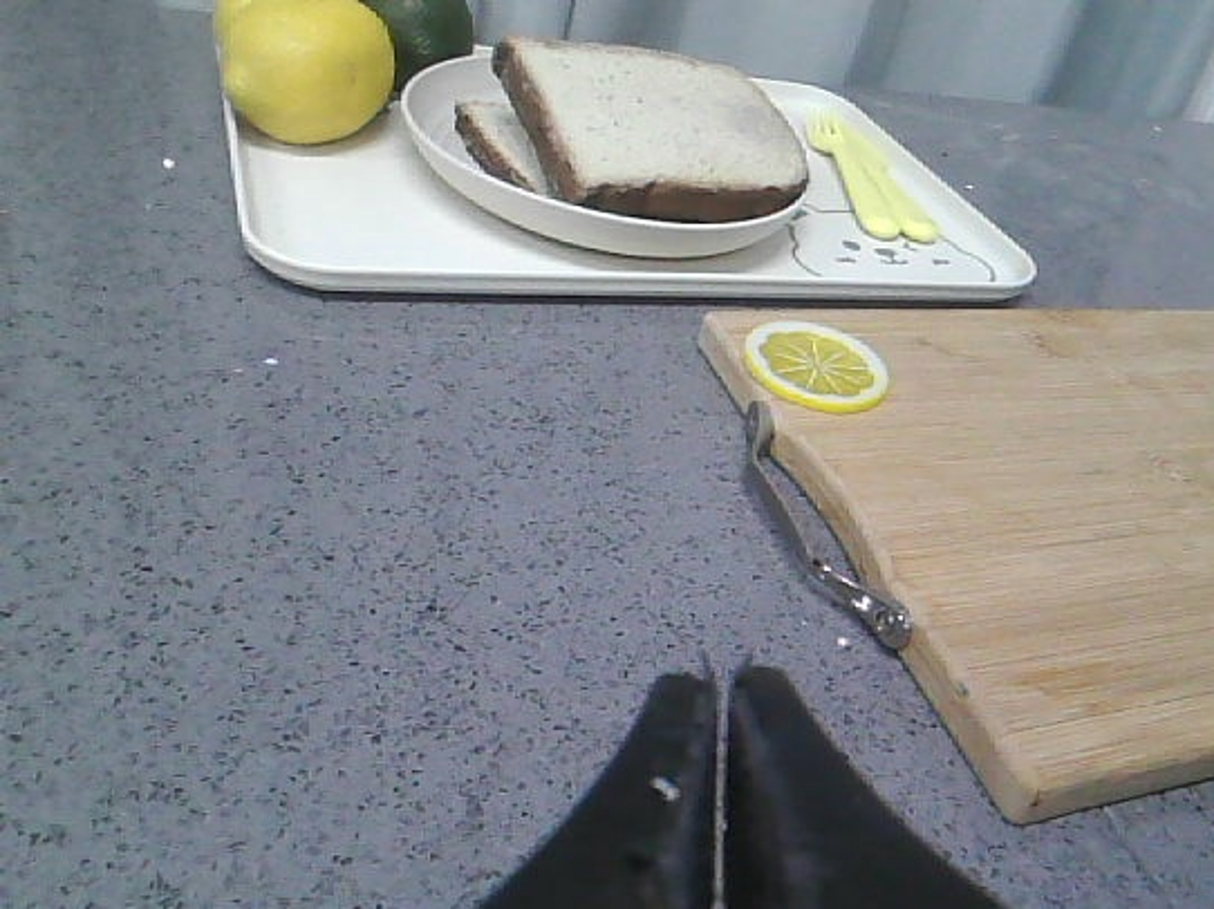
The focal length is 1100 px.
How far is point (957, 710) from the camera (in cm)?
30.5
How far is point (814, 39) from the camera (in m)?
0.808
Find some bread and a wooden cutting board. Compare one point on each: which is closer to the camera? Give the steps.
Bread: at (643, 133), depth: about 49.4 cm
Wooden cutting board: at (1147, 525), depth: about 39.1 cm
Comparison: 39.1 < 49.4
Answer: wooden cutting board
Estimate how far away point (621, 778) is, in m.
0.094
